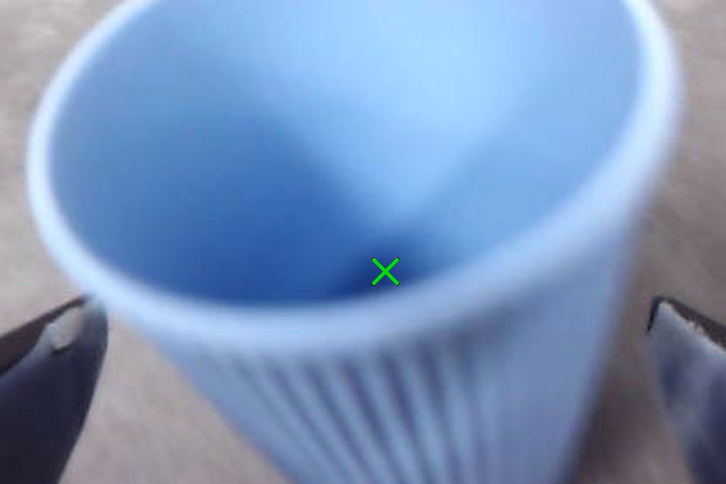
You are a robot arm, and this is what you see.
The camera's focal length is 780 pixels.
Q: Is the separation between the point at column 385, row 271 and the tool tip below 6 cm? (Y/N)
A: Y
